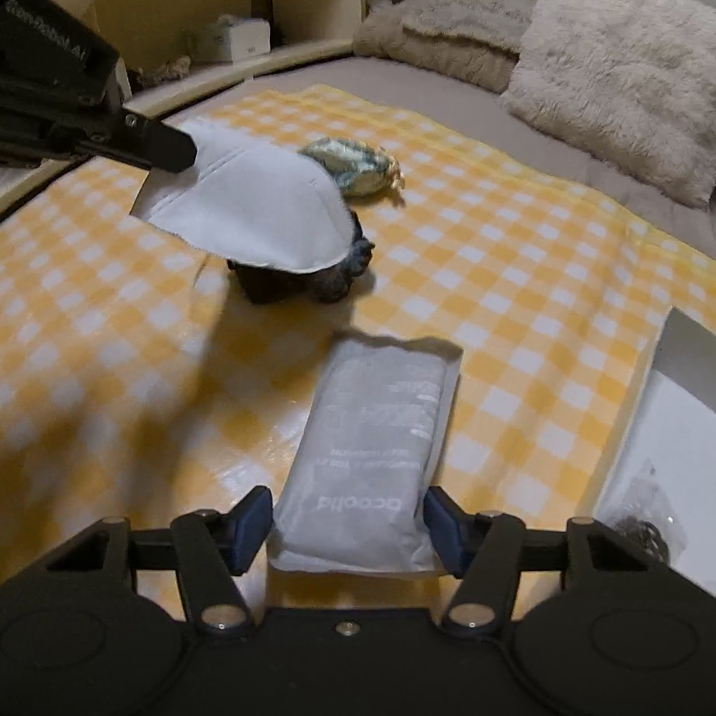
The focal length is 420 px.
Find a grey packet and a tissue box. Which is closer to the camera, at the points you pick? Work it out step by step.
Grey packet: at (369, 453), depth ≈ 14.9 cm
Tissue box: at (242, 40), depth ≈ 53.7 cm
Depths: 14.9 < 53.7
Closer: grey packet
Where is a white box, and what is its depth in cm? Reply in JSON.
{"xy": [675, 415], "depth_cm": 21.4}
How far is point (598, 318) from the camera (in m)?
0.270
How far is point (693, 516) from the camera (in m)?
0.174
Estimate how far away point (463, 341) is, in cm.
25.6
